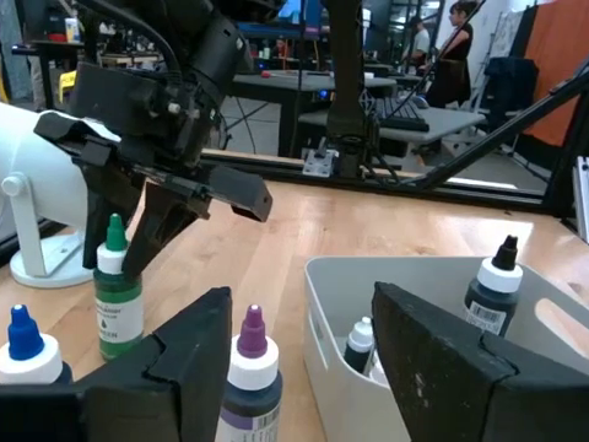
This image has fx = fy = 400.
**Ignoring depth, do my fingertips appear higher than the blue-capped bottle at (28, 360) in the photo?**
yes

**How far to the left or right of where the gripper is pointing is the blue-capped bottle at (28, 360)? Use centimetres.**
12.0 cm left

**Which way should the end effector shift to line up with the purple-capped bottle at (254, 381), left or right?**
left

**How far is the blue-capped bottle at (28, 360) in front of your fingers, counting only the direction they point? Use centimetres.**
roughly 5.5 cm

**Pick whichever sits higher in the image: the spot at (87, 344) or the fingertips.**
the fingertips

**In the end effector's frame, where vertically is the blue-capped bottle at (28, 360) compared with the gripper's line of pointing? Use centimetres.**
6.8 cm down

